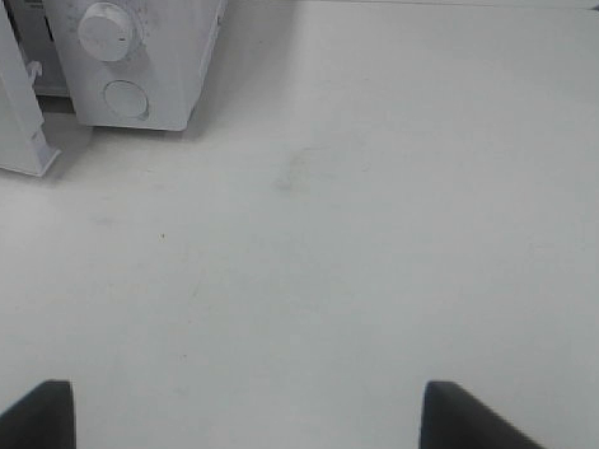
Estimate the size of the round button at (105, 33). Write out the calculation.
Real size ≈ 4.1 cm
Edge pixels: (87, 52), (128, 11)
Size in pixels = √((128 - 87)² + (52 - 11)²) = 58 px
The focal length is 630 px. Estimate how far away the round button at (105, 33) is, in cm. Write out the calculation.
Distance from the camera = focal length × real size / size in pixels = 630 × 4.1 / 58 = 44.5 cm
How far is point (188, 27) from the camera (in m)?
0.495
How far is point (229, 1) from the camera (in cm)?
68.0
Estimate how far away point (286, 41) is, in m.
0.628
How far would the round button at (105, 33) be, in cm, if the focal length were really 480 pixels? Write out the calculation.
Distance from the camera = focal length × real size / size in pixels = 480 × 4.1 / 58 = 33.9 cm
